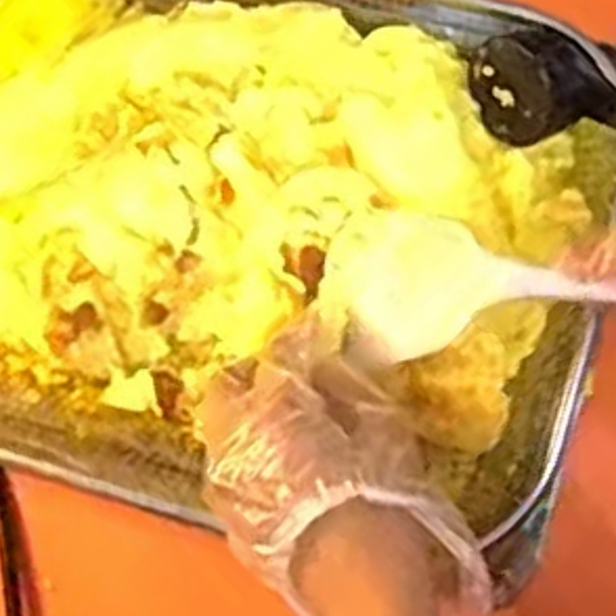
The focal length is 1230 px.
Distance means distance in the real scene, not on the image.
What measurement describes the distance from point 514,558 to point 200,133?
0.249 m

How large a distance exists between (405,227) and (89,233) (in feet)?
0.529

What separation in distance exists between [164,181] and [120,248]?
0.039 meters

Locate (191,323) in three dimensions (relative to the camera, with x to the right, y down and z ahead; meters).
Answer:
(-0.058, 0.007, 0.645)

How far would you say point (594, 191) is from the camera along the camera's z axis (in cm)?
59.7

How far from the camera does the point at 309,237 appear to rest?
0.587 metres

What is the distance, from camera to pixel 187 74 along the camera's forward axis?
1.977 ft

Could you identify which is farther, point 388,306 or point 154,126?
point 154,126

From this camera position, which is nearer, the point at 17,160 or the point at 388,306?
the point at 388,306

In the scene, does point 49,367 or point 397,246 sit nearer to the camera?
point 397,246

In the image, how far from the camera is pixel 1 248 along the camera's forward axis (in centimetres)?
63.8

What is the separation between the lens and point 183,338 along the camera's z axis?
644 mm

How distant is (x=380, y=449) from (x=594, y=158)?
0.667ft

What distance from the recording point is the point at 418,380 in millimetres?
559

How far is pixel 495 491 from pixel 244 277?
0.519 feet

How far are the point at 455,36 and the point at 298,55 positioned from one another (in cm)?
7.9

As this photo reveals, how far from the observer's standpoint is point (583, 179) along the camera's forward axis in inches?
23.57

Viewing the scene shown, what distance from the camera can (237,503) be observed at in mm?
500

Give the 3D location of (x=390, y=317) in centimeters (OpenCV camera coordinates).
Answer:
(3.7, 0.4, 55.7)

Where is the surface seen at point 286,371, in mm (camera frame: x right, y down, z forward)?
(-8, 26, 522)

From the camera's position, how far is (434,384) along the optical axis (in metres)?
0.559
